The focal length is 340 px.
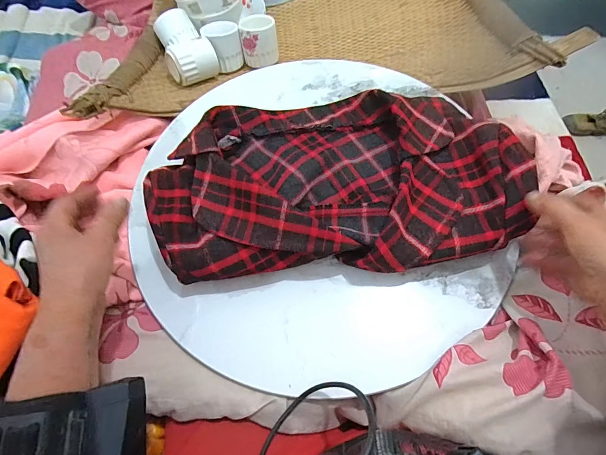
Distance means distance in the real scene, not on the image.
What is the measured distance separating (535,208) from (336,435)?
1.014 ft

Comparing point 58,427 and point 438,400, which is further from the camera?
point 438,400

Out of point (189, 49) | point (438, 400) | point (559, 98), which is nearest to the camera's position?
point (438, 400)

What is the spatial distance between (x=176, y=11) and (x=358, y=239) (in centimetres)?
56.2

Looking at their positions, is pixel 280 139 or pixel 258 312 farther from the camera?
pixel 280 139

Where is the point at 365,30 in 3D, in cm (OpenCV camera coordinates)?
(12.3, -39.1, 66.7)

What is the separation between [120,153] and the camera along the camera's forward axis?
0.489 metres

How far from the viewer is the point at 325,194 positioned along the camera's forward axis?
394mm

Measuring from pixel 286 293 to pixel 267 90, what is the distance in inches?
13.12

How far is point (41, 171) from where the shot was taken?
0.481 meters

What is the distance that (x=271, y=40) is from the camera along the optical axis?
60.5 cm

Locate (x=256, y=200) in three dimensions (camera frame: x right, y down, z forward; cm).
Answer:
(-4.9, -2.8, 35.2)

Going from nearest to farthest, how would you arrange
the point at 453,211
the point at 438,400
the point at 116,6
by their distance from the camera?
the point at 438,400 < the point at 453,211 < the point at 116,6

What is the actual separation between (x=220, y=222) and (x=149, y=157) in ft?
0.716

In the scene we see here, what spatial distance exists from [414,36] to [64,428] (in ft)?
2.422

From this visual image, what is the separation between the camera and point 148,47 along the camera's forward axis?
0.603 metres

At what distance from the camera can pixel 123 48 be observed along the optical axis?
0.637m

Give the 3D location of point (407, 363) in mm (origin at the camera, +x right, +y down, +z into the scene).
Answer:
(106, 138, 342)

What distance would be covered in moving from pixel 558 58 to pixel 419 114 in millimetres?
224

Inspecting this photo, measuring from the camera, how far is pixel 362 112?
1.447ft

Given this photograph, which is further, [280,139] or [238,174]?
[280,139]

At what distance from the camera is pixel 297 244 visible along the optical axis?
0.349m

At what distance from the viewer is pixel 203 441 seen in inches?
13.18
